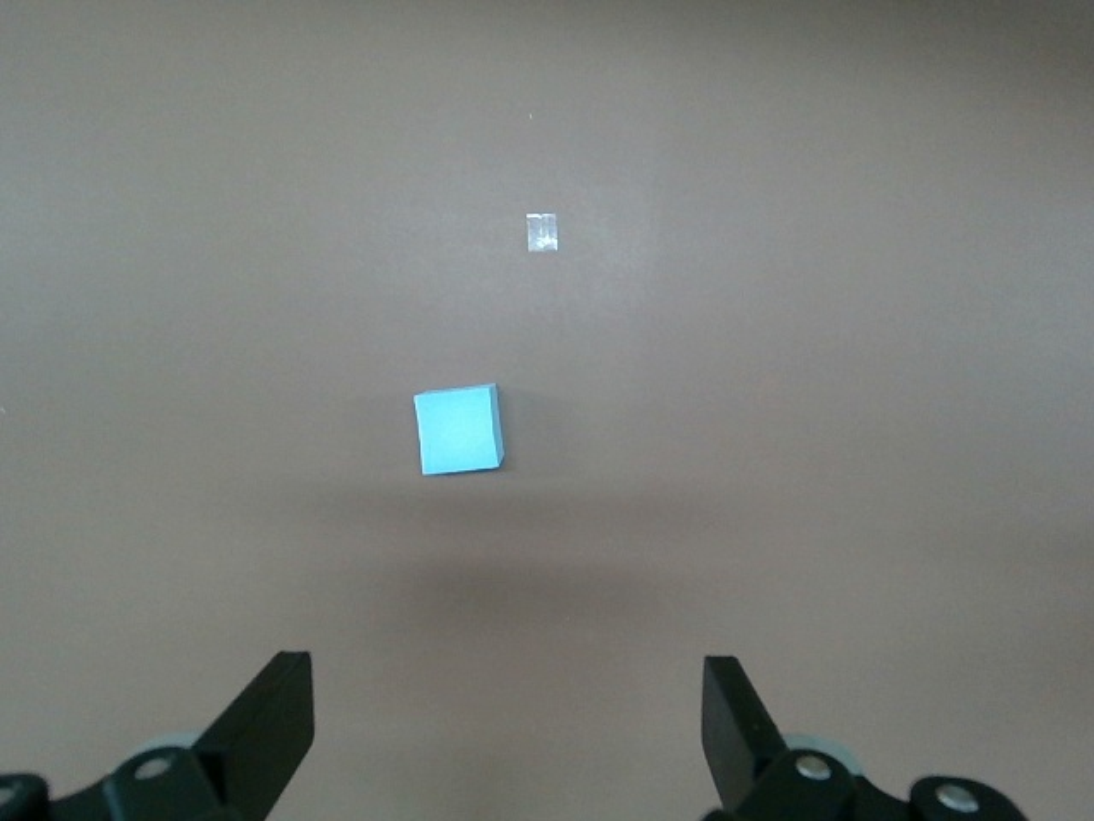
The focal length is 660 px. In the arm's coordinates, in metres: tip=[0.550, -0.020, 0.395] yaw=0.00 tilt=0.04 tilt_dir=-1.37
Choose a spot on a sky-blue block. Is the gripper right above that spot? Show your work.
Sky-blue block: at (457, 418)
Spot straight below the gripper: (536, 429)
Error right in the picture ≈ -0.059 m
Error up in the picture ≈ 0.018 m
Picture right, in the arm's axes = (cos(yaw), sin(yaw)) = (cos(0.00), sin(0.00)) = (1.000, 0.000)
Picture up, in the arm's axes = (-sin(yaw), cos(yaw)) = (0.000, 1.000)
Move = error right × picture right + error up × picture up = -0.059 × (1.000, 0.000) + 0.018 × (0.000, 1.000) = (-0.059, 0.018) m
New position = tip + move = (0.550, -0.020) + (-0.059, 0.018) = (0.491, -0.002) m
Length of the move = √((-0.059)² + 0.018²) = 0.062 m
Lined up (within 0.02 m)? 0.062 ≥ 0.02, so no
